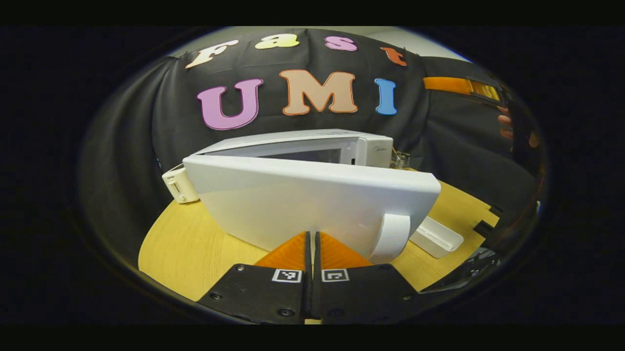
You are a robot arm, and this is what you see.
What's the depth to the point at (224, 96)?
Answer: The point at (224, 96) is at a depth of 51.3 centimetres.
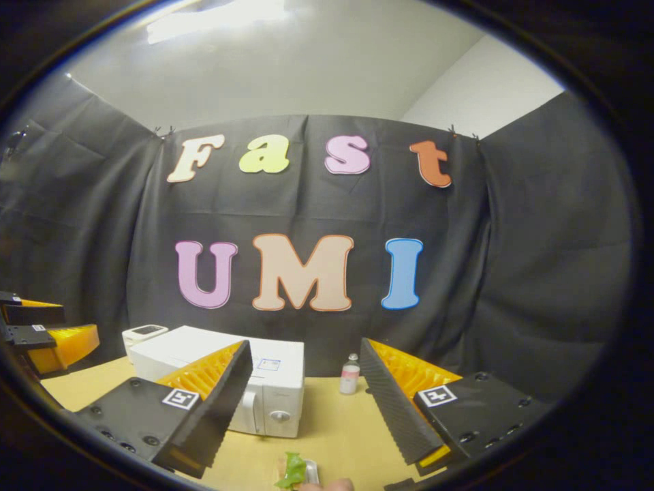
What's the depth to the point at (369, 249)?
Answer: The point at (369, 249) is at a depth of 81.5 centimetres.
